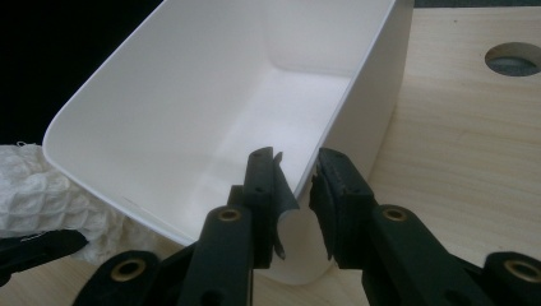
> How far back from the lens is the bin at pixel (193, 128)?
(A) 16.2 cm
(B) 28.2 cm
(B) 28.2 cm
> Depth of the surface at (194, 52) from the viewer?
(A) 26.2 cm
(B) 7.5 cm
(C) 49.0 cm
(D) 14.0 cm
(A) 26.2 cm
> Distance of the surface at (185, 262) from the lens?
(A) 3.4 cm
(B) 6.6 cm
(B) 6.6 cm
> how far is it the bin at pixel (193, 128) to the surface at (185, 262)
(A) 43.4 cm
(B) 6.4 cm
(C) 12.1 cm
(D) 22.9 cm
(D) 22.9 cm
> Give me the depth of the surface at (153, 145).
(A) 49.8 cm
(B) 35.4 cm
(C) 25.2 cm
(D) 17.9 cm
(C) 25.2 cm
